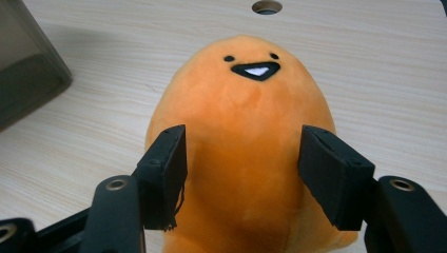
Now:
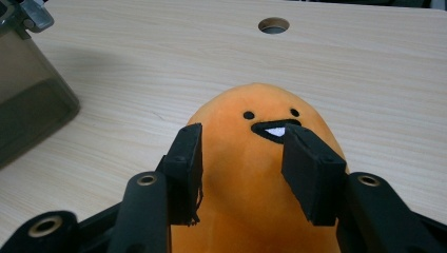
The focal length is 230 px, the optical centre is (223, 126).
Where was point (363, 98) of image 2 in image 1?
[352, 72]
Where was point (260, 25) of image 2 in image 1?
[254, 7]
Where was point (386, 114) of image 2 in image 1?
[373, 86]
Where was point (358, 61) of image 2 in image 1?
[348, 40]
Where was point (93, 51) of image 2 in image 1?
[85, 28]
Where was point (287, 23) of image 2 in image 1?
[280, 5]
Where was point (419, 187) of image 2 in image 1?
[403, 150]
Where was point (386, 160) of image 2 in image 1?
[373, 127]
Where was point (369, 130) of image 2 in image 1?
[357, 100]
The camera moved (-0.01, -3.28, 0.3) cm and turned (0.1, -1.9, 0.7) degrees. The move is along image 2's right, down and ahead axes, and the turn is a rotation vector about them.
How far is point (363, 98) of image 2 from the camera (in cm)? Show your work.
In image 1: (352, 72)
Lens distortion: small
With the camera's turn undone = (352, 72) rotated by (-0.1, 1.9, -0.7) degrees = (361, 70)
Disparity in y = 70 − 98 = -28 px
Pixels from centre = 70 − 126 = -56 px
Depth = (focal length × move down − pixels from centre × move ahead) ÷ disparity = (230 × (-3.28) − (-56) × 0.3) ÷ (-28) = (-754.4 − (-16.8)) ÷ (-28) = -737.6 ÷ (-28) = 26.3 cm
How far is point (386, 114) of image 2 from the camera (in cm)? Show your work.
In image 1: (373, 86)
Lens distortion: small
With the camera's turn undone = (373, 86) rotated by (-0.1, 1.9, -0.7) degrees = (384, 84)
Disparity in y = 84 − 114 = -30 px
Pixels from centre = 84 − 126 = -42 px
Depth = (focal length × move down − pixels from centre × move ahead) ÷ disparity = (230 × (-3.28) − (-42) × 0.3) ÷ (-30) = (-754.4 − (-12.6)) ÷ (-30) = -741.8 ÷ (-30) = 24.7 cm
